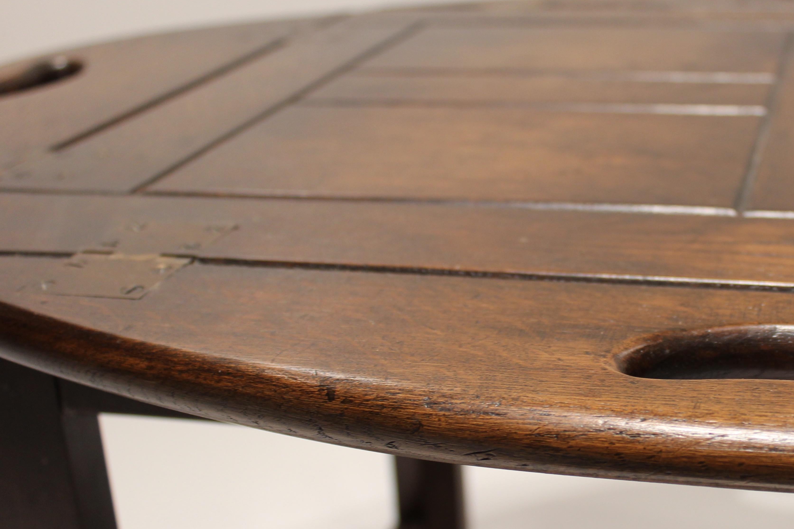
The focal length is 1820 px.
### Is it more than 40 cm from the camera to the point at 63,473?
Yep.

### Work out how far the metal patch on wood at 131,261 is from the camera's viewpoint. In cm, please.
56.8 cm.

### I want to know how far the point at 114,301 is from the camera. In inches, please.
21.4 in.

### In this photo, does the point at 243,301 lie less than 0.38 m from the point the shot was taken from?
Nope.

